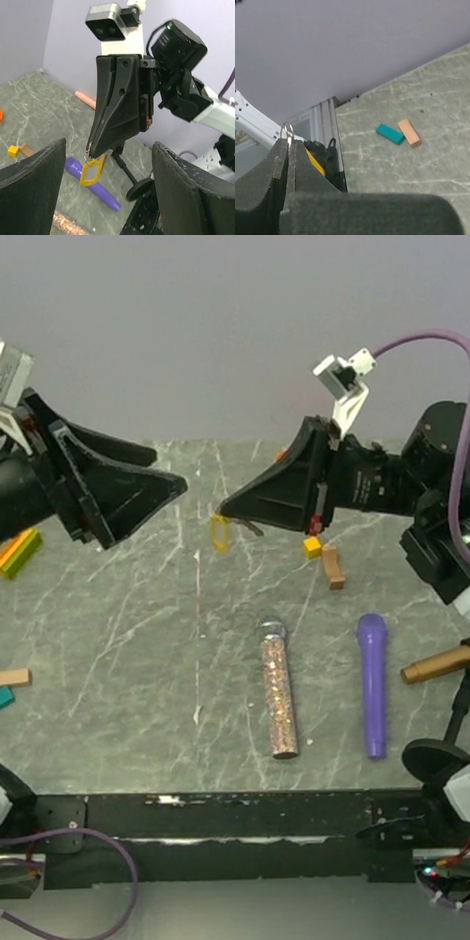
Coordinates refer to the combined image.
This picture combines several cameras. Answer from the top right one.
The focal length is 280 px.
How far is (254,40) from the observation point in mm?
719

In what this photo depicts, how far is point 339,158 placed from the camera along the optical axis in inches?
29.46

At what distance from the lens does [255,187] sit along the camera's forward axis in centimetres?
8.0

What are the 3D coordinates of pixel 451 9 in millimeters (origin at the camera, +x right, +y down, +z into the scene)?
(247, -274, 760)

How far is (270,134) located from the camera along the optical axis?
549mm

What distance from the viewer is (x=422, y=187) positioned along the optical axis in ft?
1.987

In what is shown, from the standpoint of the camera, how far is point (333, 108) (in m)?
0.873

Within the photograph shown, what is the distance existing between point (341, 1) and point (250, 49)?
0.275 metres

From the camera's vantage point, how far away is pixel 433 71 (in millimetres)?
791

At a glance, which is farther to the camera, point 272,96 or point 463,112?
point 272,96

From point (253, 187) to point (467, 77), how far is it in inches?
28.45

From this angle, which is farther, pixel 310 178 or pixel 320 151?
pixel 320 151

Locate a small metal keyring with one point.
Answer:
(286, 129)

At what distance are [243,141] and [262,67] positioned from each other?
1.132 ft

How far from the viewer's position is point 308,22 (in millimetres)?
715

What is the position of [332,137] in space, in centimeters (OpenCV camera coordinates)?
(-5.8, 5.7, 79.9)

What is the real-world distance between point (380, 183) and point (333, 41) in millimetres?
389

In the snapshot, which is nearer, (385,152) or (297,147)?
(297,147)
